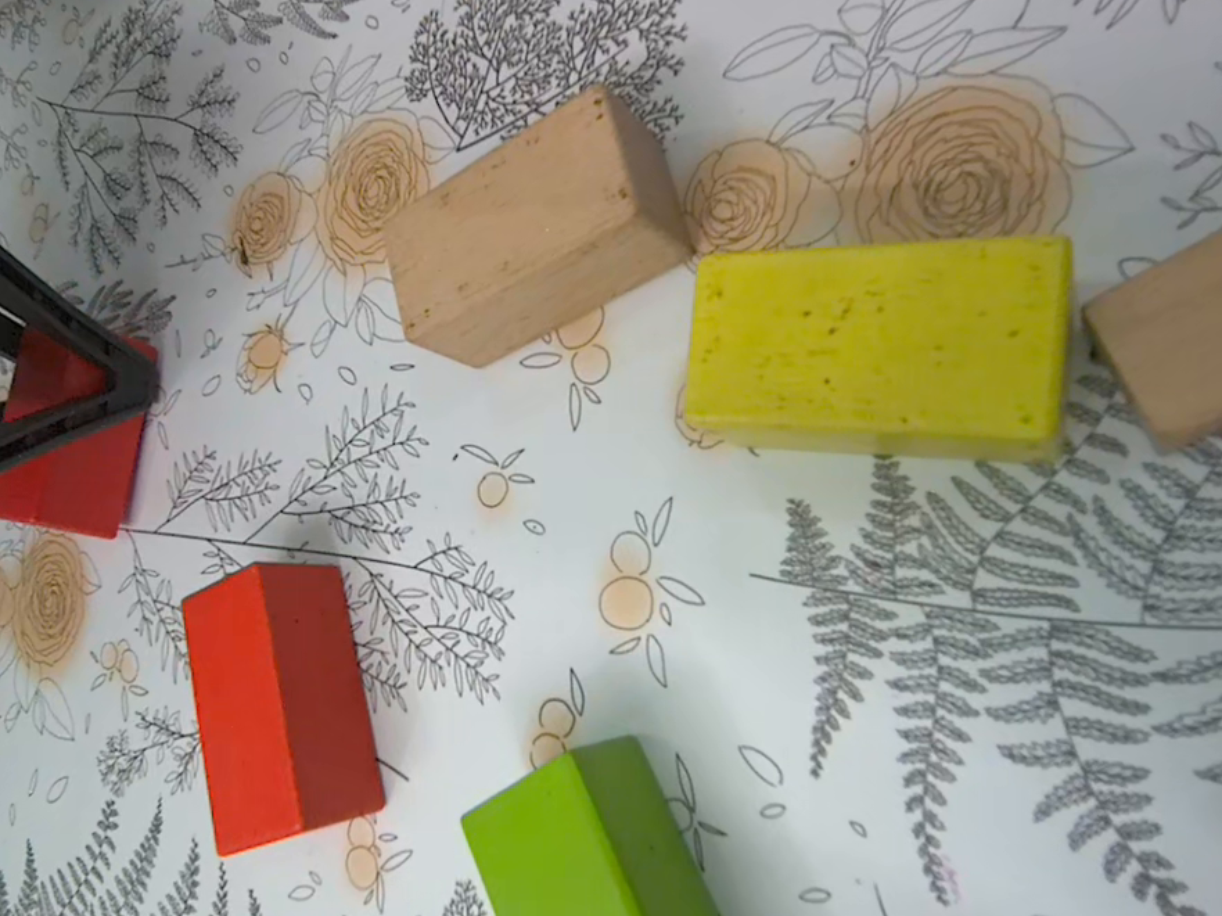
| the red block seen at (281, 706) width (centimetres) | 4.1 |
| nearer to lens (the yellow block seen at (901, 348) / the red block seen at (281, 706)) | yellow block |
